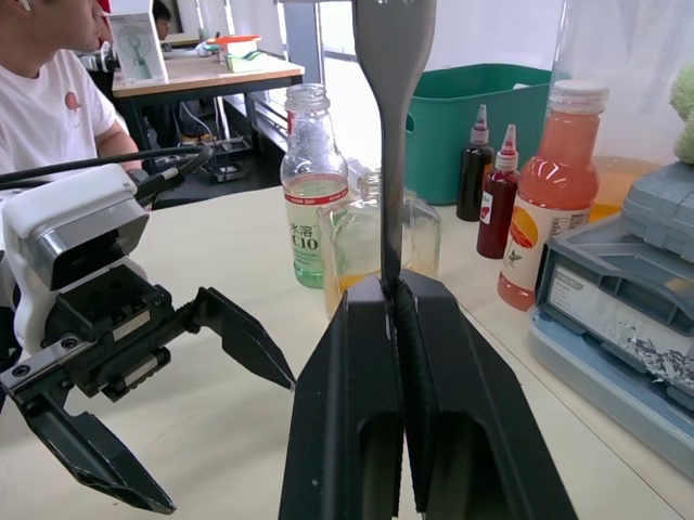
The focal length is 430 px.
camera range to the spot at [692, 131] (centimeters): 27
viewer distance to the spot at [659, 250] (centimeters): 30
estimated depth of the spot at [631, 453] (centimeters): 27
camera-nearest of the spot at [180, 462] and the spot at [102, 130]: spot at [180, 462]
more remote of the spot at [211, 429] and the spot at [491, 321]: spot at [491, 321]
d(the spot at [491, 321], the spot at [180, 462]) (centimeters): 28
